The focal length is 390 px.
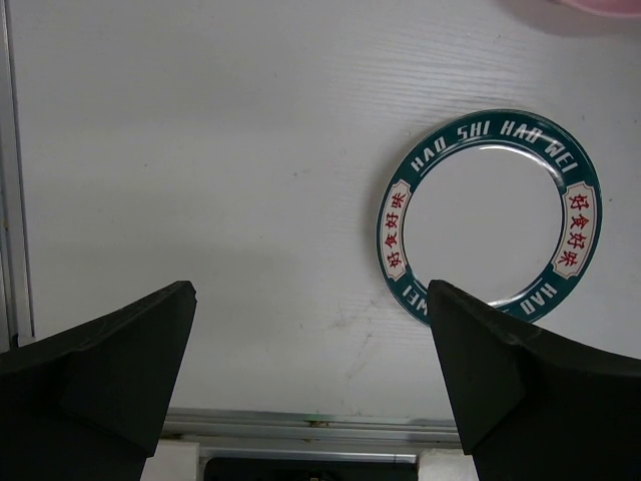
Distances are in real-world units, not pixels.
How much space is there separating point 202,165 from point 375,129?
0.428 ft

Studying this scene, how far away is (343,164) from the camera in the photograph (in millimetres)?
296

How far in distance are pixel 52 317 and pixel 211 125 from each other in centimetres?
19.9

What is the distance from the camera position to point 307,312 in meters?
0.323

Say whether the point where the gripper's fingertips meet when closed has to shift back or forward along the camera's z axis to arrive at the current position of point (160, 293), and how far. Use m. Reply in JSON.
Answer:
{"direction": "back", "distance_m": 0.022}

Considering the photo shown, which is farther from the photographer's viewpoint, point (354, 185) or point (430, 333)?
point (430, 333)

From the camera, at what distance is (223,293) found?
0.314 metres

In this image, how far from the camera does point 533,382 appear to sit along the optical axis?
76 millimetres

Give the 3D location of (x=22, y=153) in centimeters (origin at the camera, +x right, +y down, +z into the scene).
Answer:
(-21.5, -6.6, 27.8)

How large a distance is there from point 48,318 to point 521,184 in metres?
0.388

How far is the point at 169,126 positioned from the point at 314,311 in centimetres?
17.9

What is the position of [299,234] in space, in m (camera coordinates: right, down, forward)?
(-0.018, -0.009, 0.307)

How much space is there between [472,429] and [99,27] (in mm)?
316

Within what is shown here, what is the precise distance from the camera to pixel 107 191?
0.945ft

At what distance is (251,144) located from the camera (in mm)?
287

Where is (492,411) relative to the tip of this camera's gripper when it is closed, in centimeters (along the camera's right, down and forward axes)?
(4.7, 2.4, -5.5)

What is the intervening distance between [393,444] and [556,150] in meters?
0.289

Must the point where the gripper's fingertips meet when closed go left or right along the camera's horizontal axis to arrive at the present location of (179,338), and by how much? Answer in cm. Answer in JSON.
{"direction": "left", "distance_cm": 4.4}

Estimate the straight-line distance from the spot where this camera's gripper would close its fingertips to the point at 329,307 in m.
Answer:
0.178

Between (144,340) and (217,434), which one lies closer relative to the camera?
(144,340)

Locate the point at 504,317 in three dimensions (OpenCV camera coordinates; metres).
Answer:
(0.047, 0.019, 0.102)

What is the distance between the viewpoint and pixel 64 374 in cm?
7.7

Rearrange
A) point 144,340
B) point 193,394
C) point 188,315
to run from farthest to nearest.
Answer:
point 193,394 > point 188,315 > point 144,340

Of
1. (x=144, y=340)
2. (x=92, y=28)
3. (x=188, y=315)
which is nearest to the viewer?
(x=144, y=340)

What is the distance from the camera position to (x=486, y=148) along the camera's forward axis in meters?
0.294

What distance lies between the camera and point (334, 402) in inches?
13.64
